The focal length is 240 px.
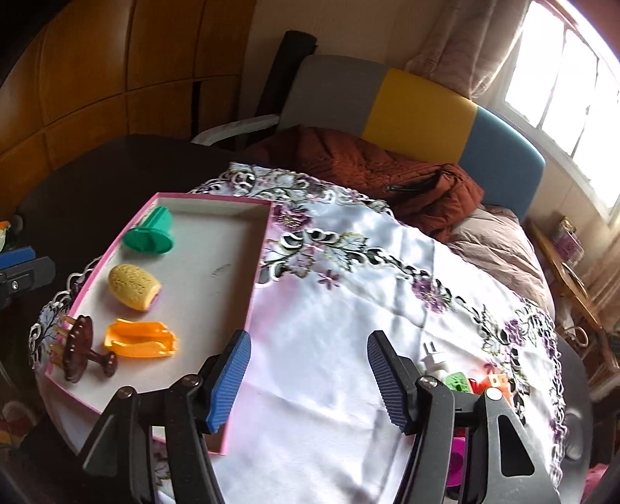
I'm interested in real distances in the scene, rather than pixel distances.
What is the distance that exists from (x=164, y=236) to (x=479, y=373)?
1.412 ft

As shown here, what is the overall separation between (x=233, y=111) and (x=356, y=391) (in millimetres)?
1575

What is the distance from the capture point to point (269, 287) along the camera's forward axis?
0.27 m

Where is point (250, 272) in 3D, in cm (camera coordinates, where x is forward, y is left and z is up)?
(26.2, 6.5, -0.1)

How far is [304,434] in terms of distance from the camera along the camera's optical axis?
0.540 ft

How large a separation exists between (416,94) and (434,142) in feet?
0.68

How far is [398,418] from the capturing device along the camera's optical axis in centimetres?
6.7

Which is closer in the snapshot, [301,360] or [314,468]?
[314,468]

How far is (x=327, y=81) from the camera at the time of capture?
74.7cm

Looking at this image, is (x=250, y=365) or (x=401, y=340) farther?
(x=401, y=340)

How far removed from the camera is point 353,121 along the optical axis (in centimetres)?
78.4

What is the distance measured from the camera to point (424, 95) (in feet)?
2.07

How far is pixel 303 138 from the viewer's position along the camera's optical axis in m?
0.70

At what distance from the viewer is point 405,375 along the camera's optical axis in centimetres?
7.7

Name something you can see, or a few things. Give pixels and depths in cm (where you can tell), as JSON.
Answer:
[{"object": "pink-rimmed white tray", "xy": [207, 284], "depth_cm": 24.0}, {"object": "green stamp", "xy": [149, 235], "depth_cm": 23.4}, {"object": "brown peg massager", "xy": [80, 353]}, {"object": "white plug", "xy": [434, 359], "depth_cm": 20.9}, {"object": "rust-brown jacket", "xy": [368, 171], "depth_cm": 64.0}]

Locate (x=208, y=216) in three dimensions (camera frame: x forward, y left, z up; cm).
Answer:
(32.0, 14.6, 8.1)

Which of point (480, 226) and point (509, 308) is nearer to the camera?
point (509, 308)

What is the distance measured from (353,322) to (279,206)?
0.21 metres
